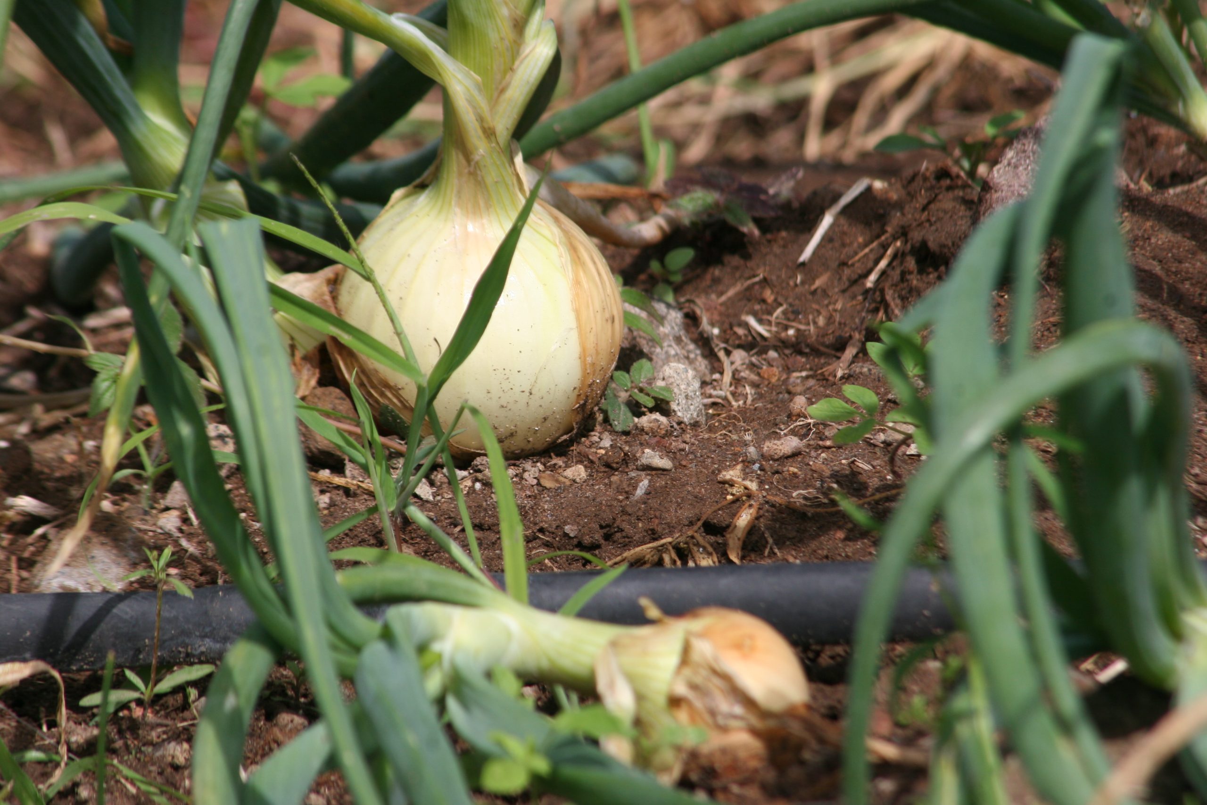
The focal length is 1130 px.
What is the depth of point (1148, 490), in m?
0.23
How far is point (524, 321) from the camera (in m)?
0.38
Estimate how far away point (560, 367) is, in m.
0.39
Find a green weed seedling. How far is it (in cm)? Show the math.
Position in the image: (151, 681)
Edges: (144, 704), (170, 548)
Size in pixels = sqrt((170 - 144)^2 + (704 - 548)^2) = 158 px
Real size ≈ 4.5 cm
Depth = focal length * real size / size in pixels = 1130 * 4.5 / 158 = 32.2 cm
